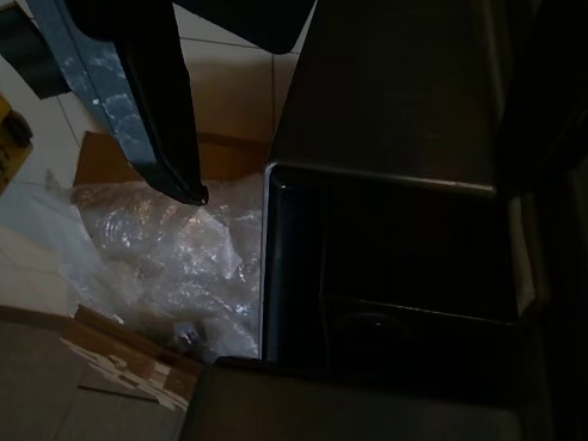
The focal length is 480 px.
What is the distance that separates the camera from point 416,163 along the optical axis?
0.106m

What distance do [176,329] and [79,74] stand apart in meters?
0.909

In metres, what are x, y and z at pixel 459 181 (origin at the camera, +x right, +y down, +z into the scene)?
(0.035, -0.008, 0.099)

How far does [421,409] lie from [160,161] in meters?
0.059

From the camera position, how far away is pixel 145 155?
0.270 feet

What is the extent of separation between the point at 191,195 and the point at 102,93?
0.033 metres

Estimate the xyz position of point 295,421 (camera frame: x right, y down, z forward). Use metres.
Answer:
(0.000, 0.030, 0.068)

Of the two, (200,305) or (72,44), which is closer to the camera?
(72,44)

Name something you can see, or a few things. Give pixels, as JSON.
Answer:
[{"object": "dark recessed handle pocket", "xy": [402, 281]}]

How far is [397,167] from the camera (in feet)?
0.351

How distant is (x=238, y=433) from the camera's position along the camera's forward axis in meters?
0.067

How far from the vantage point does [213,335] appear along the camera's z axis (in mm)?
925

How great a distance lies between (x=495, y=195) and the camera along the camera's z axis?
97 mm

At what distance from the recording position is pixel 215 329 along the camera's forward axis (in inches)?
36.25

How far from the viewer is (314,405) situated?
0.069 m

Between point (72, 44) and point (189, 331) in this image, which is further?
point (189, 331)

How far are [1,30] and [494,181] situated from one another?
45.79 inches
